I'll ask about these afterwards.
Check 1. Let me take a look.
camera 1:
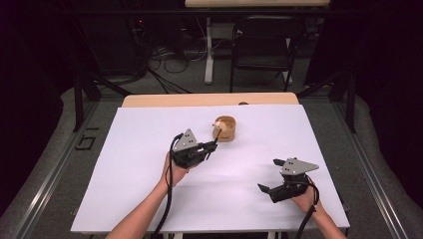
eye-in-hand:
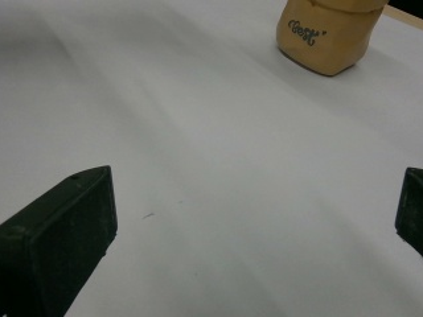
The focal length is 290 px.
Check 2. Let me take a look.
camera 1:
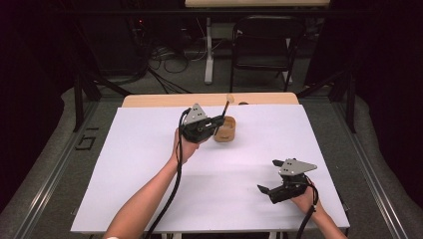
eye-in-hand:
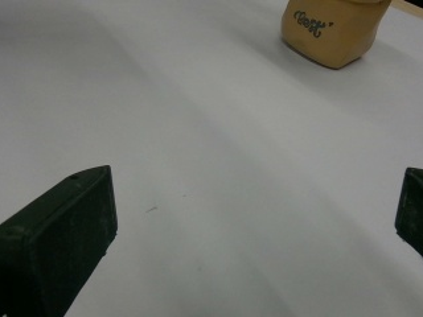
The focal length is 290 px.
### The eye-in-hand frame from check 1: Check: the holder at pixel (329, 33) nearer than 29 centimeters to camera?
yes

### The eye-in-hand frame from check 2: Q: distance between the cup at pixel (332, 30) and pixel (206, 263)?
Just about 20.3 centimeters.

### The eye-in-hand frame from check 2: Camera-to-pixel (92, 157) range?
The depth is 18.1 centimeters.

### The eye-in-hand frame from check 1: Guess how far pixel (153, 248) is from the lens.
14.8 centimeters or so.

